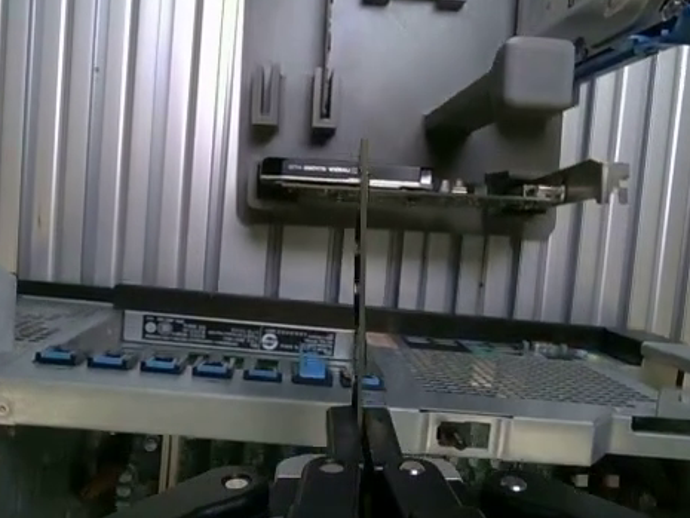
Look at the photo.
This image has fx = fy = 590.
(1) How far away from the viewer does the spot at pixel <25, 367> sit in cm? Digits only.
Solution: 21.3
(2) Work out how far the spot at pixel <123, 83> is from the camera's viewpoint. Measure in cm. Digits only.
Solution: 35.6
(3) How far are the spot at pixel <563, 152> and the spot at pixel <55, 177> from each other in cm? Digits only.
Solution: 32.6
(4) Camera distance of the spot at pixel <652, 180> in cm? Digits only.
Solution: 39.8
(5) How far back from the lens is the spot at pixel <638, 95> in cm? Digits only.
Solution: 39.5
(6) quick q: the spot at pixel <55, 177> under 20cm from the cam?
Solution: no
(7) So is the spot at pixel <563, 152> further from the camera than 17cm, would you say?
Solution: yes
